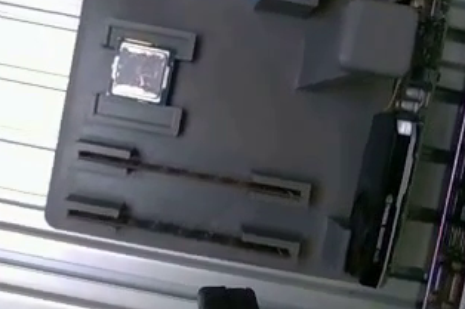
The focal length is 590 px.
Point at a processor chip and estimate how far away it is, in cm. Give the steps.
Location: (141, 64)
Endpoints: (113, 66), (168, 77)
Apparent size = √((168 − 113)² + (77 − 66)²) = 56 px
Real size ≈ 3.4 cm
Depth = focal length × real size ÷ apparent size = 590 × 3.4 ÷ 56 = 35.8 cm
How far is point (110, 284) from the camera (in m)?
0.378
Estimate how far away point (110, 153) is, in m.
0.347
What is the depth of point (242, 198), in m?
0.370
